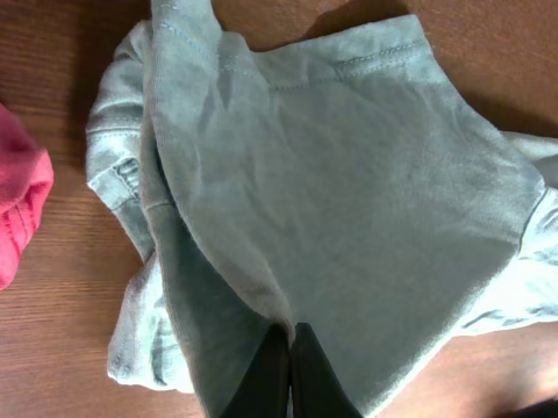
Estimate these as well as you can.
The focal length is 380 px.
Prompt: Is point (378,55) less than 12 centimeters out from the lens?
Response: No.

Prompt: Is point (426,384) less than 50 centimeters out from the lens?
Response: Yes.

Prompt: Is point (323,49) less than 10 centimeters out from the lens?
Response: No.

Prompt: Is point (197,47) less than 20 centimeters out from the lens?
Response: Yes.

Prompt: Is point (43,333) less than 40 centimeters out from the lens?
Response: Yes.

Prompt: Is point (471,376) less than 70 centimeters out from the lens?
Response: Yes.

